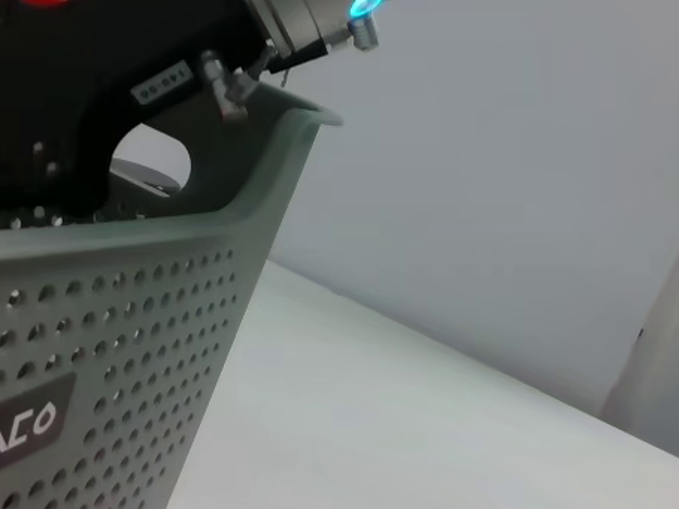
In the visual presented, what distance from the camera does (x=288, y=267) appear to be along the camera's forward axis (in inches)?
35.40

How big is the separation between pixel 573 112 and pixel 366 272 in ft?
0.79

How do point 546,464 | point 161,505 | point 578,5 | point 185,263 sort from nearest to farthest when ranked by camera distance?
1. point 185,263
2. point 161,505
3. point 546,464
4. point 578,5

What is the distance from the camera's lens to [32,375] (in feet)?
0.73

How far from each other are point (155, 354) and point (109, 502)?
0.194ft

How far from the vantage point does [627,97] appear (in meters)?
0.80

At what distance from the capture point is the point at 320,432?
551 millimetres

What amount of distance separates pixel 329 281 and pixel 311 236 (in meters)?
0.05

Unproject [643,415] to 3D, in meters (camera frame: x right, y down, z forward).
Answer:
(0.279, 0.148, 0.841)

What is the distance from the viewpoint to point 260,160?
30.2cm

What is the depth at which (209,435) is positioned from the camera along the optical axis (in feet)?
1.63

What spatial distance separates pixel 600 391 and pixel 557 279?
11.1cm

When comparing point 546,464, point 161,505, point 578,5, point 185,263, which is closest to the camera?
point 185,263

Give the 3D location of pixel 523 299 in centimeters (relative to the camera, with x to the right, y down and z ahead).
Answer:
(17.0, 4.2, 84.7)

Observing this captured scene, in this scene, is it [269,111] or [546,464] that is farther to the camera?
[546,464]

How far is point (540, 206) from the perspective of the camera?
833mm

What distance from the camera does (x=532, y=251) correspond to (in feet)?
2.75

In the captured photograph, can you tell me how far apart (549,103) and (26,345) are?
26.70 inches

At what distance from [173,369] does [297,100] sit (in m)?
0.12

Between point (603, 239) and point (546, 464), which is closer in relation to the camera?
point (546, 464)

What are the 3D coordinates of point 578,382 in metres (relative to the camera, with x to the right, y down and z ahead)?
(0.220, 0.119, 0.844)

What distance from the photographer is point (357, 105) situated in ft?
2.84

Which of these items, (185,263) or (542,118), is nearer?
(185,263)
